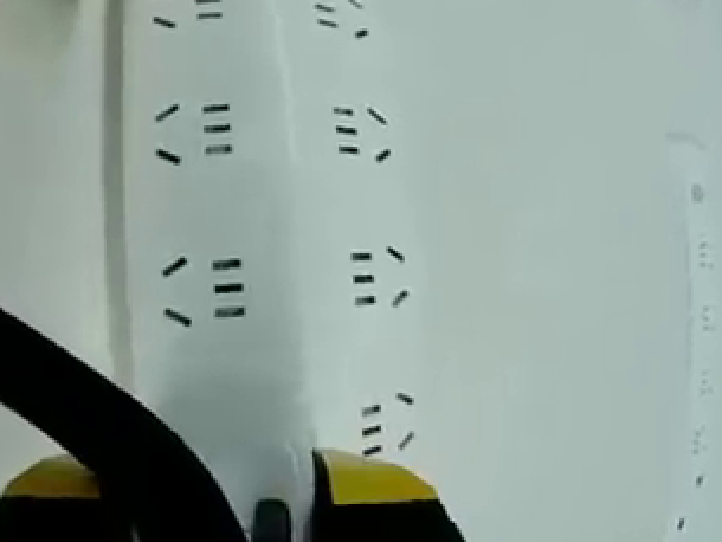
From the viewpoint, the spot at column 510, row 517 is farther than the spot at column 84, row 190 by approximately 2.4 inches.
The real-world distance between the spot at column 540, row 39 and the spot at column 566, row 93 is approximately 1.4 inches.
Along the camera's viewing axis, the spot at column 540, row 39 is 10.7 inches out.
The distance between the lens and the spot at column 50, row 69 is 6.4 inches.
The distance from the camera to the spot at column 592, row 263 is 10.5 inches.
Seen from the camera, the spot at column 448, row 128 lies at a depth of 8.9 inches.
